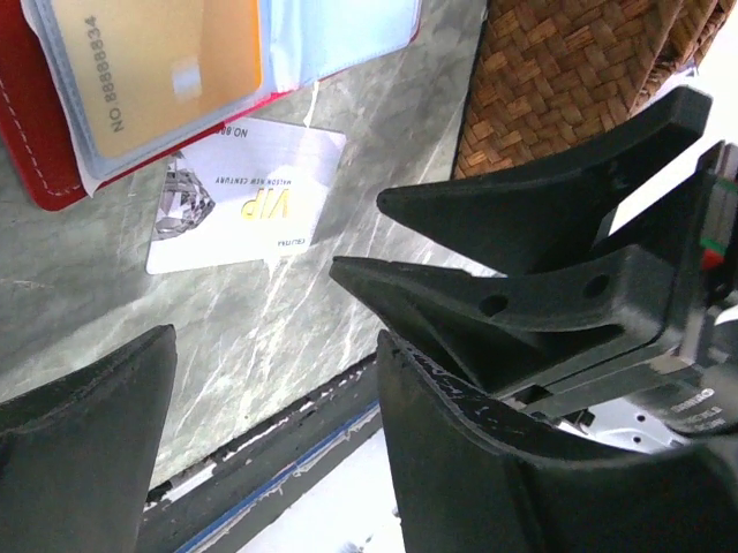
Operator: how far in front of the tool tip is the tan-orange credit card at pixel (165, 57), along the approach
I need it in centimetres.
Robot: Approx. 3.2 centimetres
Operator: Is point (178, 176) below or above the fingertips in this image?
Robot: Above
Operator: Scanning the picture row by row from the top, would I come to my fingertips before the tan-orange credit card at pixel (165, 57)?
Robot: No
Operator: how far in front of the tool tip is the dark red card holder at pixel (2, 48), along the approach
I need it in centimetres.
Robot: Approx. 1.2 centimetres
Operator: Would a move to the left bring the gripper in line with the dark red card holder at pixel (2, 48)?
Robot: Yes
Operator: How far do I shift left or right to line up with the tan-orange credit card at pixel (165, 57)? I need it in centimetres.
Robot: 2.4 centimetres left
